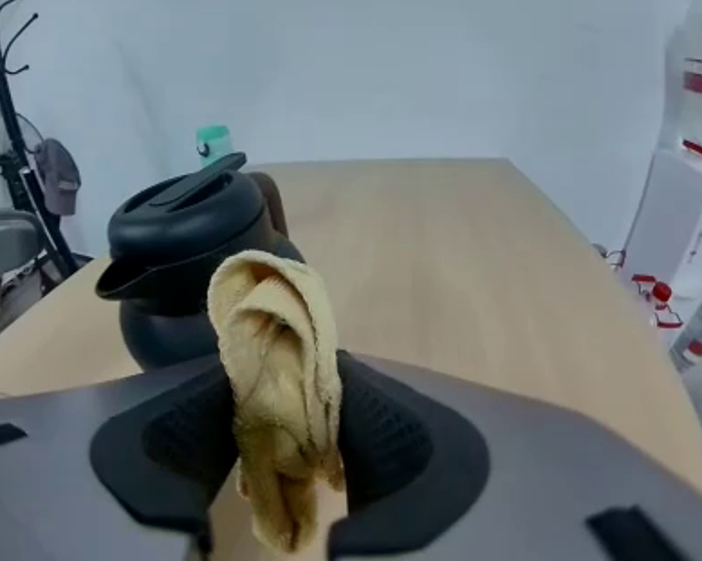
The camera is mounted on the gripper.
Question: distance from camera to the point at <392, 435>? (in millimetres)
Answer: In camera coordinates, the point at <392, 435> has a depth of 79 mm.

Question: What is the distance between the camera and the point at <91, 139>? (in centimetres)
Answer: The distance between the lens and the point at <91, 139> is 98.2 cm.

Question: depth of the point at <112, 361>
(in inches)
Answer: Along the camera's viewing axis, the point at <112, 361> is 11.1 in out.

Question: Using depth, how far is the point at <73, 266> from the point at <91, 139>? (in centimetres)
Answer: As the crow flies, the point at <73, 266> to the point at <91, 139> is 84.0 cm.

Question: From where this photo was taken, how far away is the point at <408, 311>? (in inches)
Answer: The distance from the camera to the point at <408, 311> is 14.0 in.

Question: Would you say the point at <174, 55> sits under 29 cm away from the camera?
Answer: no

